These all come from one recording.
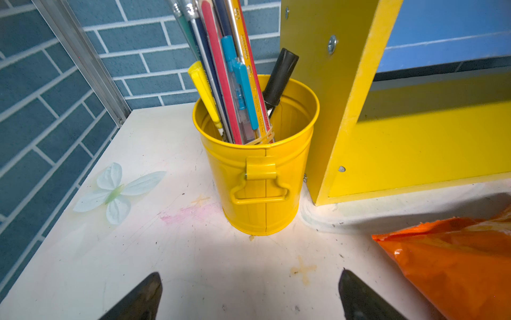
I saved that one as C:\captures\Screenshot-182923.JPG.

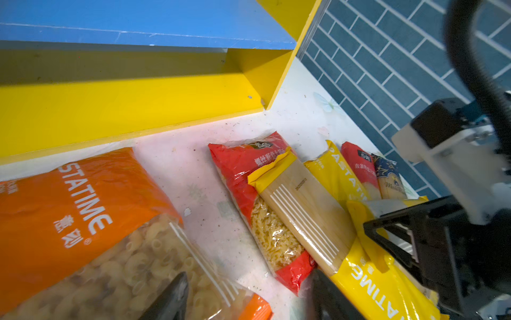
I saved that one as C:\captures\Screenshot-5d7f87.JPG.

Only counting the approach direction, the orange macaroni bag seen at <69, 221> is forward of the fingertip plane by 5.9 centimeters.
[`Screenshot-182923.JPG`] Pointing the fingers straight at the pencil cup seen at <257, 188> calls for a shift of 0.8 centimeters to the right and 1.9 centimeters up.
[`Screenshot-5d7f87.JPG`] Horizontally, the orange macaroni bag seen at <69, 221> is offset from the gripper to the left.
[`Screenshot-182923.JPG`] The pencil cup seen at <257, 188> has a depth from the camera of 13.4 centimeters.
